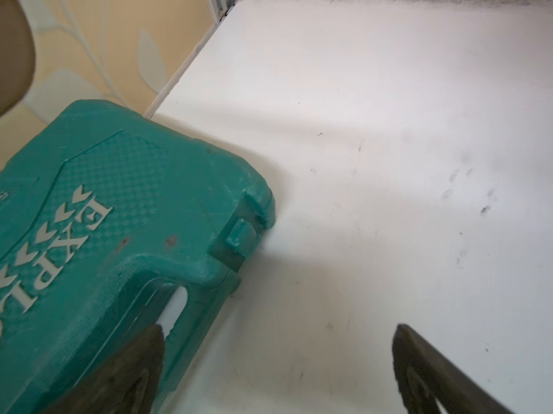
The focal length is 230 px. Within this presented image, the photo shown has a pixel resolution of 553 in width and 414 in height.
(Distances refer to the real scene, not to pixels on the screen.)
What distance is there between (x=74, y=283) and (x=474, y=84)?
0.329 m

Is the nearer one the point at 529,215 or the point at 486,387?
the point at 486,387

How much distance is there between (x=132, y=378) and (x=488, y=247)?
0.652 feet

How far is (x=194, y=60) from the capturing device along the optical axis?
0.297 meters

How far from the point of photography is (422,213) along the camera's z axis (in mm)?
163

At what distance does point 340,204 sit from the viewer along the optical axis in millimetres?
173

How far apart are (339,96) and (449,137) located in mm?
100

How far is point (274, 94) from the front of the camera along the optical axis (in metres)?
0.240

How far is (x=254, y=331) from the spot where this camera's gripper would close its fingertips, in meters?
0.057

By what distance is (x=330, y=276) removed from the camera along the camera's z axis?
0.153m

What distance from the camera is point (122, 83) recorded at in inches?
10.08

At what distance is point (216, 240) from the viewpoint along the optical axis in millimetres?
121

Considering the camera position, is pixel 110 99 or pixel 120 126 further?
pixel 110 99

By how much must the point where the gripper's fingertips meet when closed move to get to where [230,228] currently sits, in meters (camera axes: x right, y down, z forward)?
(-0.026, -0.039, 0.032)

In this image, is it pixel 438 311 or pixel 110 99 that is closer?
pixel 438 311

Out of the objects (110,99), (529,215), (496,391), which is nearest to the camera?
(496,391)

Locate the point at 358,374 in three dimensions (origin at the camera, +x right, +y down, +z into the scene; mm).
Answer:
(46, 88, 129)

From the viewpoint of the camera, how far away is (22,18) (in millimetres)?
179

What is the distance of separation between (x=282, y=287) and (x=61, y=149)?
18.0cm

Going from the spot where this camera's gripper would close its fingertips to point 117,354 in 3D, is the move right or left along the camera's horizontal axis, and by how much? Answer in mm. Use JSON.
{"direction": "left", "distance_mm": 53}

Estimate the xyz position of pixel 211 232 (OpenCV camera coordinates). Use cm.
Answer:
(-3.4, 1.3, 12.1)

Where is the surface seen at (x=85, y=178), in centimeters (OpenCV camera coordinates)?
(-12.4, -1.7, 15.1)

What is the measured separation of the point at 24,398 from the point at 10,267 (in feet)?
0.220

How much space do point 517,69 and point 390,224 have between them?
197 mm

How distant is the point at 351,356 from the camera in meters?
0.133

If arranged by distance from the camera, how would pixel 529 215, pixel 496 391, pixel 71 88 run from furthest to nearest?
pixel 71 88 > pixel 529 215 > pixel 496 391

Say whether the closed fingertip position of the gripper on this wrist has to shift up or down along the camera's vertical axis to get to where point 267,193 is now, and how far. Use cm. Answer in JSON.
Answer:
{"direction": "up", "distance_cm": 5.8}
